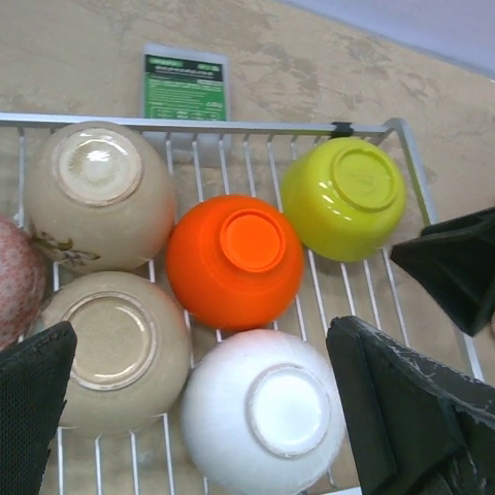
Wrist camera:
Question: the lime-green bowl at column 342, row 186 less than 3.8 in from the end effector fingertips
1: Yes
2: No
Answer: 2

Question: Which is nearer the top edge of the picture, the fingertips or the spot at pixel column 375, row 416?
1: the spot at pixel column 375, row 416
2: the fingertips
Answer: 2

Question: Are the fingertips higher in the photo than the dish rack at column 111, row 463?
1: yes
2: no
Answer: 1

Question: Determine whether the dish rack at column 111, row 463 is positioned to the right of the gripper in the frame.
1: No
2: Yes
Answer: 1

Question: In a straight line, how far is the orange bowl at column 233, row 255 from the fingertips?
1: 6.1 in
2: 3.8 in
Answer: 1

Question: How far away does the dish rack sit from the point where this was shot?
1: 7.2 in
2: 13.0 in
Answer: 2

